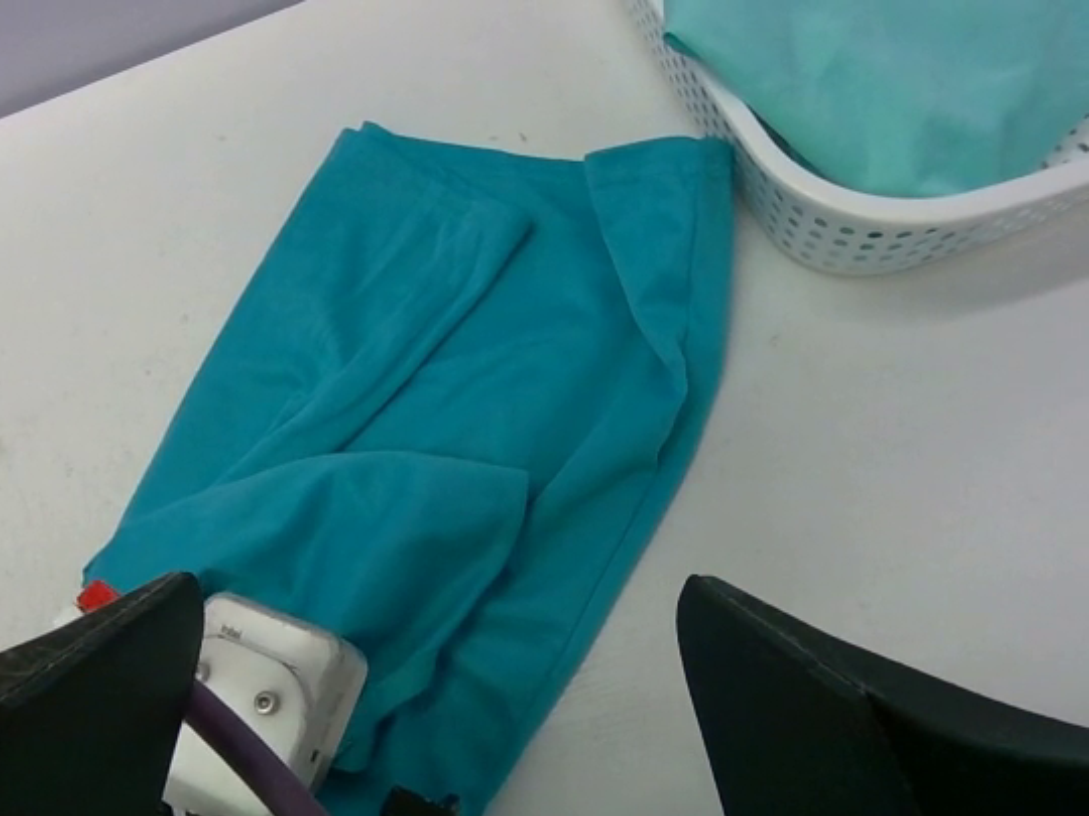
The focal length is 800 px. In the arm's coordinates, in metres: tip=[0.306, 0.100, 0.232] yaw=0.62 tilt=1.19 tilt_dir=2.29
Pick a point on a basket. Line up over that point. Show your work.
Basket: at (839, 230)
Spot straight below the gripper: (549, 672)
Error right in the image ~ 0.140 m
Error up in the image ~ 0.186 m
Image right, in the arm's axes = (cos(yaw), sin(yaw)) = (cos(0.62), sin(0.62)) = (0.814, 0.581)
Image up, in the arm's axes = (-sin(yaw), cos(yaw)) = (-0.581, 0.814)
Move = error right * image right + error up * image up = 0.140 * (0.814, 0.581) + 0.186 * (-0.581, 0.814) = (0.006, 0.233) m
Goal = tip + move = (0.306, 0.100) + (0.006, 0.233) = (0.312, 0.333) m
Length of the move = sqrt(0.006**2 + 0.233**2) = 0.233 m
Lined up before the move (within 0.02 m)? 0.233 >= 0.02, so no
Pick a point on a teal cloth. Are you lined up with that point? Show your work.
Teal cloth: at (432, 438)
Spot straight below the gripper: (549, 672)
Error right in the image ~ -0.054 m
Error up in the image ~ 0.117 m
Image right, in the arm's axes = (cos(yaw), sin(yaw)) = (cos(0.62), sin(0.62)) = (0.814, 0.581)
Image up, in the arm's axes = (-sin(yaw), cos(yaw)) = (-0.581, 0.814)
Move = error right * image right + error up * image up = -0.054 * (0.814, 0.581) + 0.117 * (-0.581, 0.814) = (-0.112, 0.064) m
Goal = tip + move = (0.306, 0.100) + (-0.112, 0.064) = (0.194, 0.164) m
Length of the move = sqrt((-0.112)**2 + 0.064**2) = 0.129 m
Lined up (within 0.02 m)? 0.129 >= 0.02, so no
